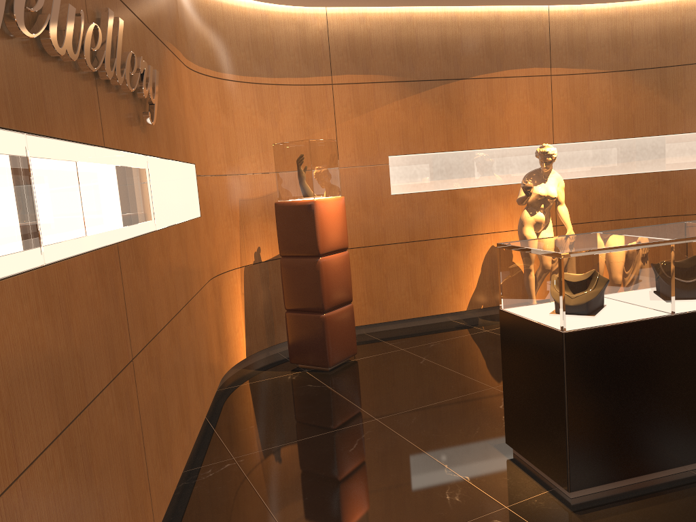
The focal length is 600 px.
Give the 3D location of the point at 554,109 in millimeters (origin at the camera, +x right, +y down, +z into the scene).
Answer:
(2291, -1687, 6694)

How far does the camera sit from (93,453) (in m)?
2.10

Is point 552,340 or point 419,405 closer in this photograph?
point 552,340

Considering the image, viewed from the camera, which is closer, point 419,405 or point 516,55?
point 419,405

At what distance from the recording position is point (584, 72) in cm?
671

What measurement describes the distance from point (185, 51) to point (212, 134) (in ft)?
2.37

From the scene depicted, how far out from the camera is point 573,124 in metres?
6.77

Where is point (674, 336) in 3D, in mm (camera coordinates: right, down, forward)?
(1613, 374, 2977)

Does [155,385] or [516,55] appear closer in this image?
[155,385]

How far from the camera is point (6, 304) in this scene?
1.60 meters

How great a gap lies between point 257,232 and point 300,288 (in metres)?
0.79

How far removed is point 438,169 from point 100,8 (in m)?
4.31

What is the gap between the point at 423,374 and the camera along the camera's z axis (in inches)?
196

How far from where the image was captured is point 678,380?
119 inches

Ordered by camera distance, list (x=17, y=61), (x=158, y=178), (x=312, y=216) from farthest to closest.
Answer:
(x=312, y=216) → (x=158, y=178) → (x=17, y=61)

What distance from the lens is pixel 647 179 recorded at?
22.6ft

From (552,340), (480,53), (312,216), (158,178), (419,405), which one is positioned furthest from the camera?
(480,53)

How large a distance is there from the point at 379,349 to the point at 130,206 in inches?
136

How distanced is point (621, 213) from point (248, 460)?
5293mm

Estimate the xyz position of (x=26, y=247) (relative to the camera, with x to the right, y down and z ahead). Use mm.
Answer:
(-933, -40, 1747)

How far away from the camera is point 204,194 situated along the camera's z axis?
4855 millimetres

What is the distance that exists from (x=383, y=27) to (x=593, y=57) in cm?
244

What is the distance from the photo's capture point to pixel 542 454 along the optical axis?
312 centimetres
